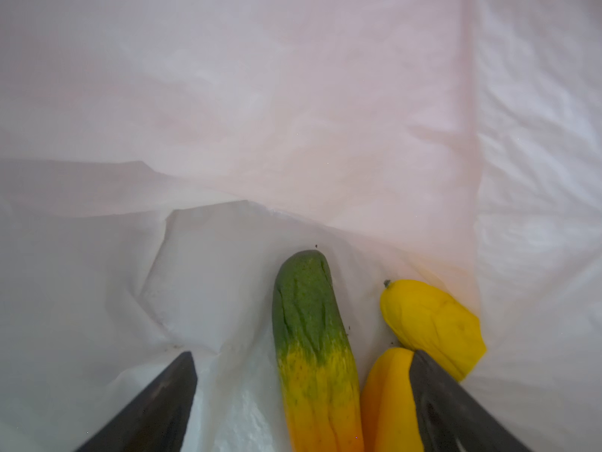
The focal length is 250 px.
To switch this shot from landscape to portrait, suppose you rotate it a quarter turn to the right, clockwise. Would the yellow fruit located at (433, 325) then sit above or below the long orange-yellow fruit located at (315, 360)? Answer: Below
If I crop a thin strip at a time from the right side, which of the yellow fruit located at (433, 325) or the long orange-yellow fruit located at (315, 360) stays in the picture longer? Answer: The long orange-yellow fruit
